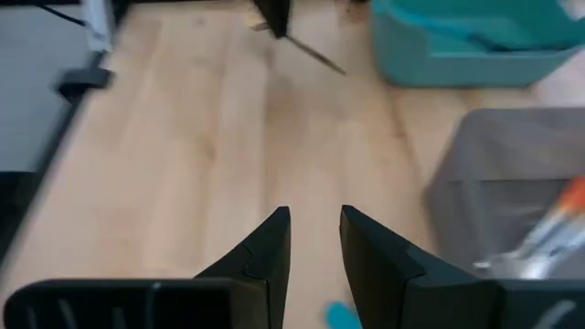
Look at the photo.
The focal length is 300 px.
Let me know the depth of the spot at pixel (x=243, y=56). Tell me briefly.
35.5 centimeters, roughly.

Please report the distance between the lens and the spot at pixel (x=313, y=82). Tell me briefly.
Roughly 32.8 centimeters from the viewpoint.

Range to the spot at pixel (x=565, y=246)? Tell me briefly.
Roughly 21.3 centimeters.

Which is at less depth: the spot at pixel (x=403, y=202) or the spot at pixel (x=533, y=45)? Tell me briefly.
the spot at pixel (x=403, y=202)

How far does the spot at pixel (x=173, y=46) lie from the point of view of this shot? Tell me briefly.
Approximately 36.9 centimeters.

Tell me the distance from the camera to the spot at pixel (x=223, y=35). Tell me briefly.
Roughly 37.8 centimeters.

